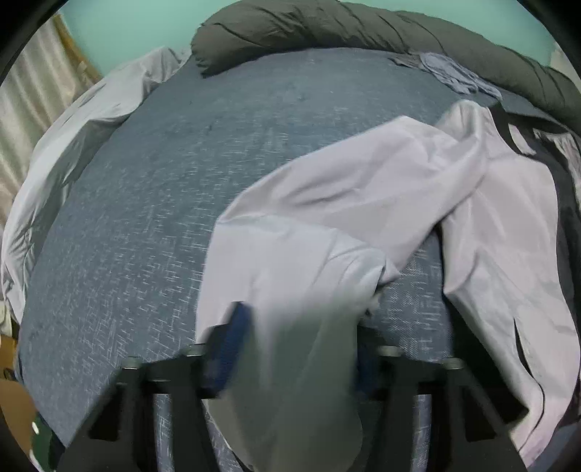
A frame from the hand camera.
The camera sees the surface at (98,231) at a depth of 0.251m.
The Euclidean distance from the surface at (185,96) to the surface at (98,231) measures 0.404m.
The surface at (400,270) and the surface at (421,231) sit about 0.037m from each other.
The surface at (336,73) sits 0.367m from the camera.
